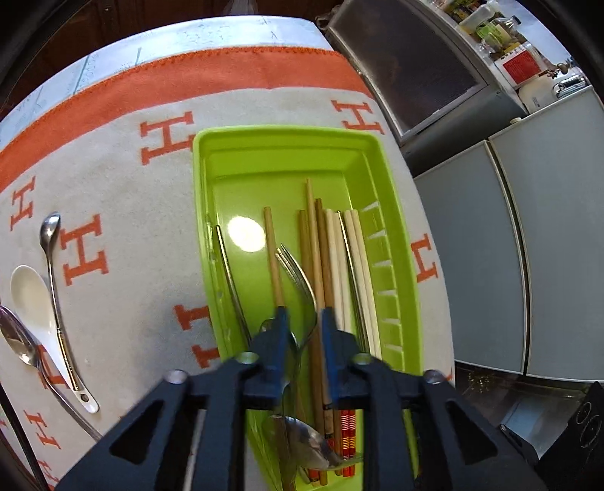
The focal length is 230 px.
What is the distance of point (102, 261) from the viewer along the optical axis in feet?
0.389

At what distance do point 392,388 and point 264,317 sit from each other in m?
0.100

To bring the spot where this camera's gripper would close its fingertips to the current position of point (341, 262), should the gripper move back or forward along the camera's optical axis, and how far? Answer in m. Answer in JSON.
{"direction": "forward", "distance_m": 0.032}

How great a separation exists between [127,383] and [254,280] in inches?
4.91

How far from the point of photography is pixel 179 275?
136 millimetres

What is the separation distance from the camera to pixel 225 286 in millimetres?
140

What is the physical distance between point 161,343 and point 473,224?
58.3 cm

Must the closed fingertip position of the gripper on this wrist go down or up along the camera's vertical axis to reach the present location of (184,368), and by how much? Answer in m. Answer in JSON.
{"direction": "down", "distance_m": 0.040}

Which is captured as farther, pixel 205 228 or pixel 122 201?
pixel 122 201

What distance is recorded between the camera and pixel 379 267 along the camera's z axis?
0.522ft

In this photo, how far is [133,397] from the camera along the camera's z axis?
11.2 cm

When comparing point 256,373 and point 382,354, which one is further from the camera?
point 382,354

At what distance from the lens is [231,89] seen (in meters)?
0.160

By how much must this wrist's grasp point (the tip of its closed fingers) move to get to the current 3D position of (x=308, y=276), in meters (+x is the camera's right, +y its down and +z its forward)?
(0.005, -0.021, 0.025)

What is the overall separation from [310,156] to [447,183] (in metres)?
0.479

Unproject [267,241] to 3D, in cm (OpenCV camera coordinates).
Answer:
(-2.2, -1.0, 15.4)

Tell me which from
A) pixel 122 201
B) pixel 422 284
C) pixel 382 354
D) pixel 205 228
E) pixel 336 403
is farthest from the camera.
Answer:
pixel 422 284

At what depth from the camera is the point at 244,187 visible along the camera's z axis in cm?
15.3

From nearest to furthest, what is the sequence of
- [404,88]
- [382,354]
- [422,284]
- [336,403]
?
[336,403] < [382,354] < [422,284] < [404,88]

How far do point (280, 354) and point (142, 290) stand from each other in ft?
0.350

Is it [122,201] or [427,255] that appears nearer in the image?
[122,201]

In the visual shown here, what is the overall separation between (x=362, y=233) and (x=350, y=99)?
0.148m

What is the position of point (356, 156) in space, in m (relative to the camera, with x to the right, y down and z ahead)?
(0.041, -0.074, 0.156)

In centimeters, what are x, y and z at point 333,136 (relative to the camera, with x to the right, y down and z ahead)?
(2.1, -7.7, 13.4)

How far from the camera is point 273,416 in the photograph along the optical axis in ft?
0.406

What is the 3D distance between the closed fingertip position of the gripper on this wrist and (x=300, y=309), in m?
0.025

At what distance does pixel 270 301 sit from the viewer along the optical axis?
0.493 feet
